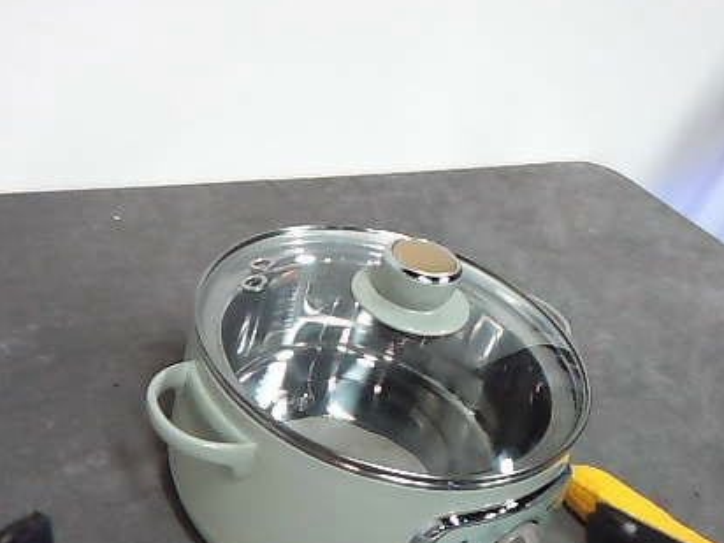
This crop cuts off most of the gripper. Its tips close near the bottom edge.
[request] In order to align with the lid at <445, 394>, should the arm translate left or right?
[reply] right
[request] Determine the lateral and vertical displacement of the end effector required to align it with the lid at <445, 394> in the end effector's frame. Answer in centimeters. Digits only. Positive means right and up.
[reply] (8.8, -13.8)
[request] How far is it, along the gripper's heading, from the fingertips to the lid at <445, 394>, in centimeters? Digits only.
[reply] 40.6
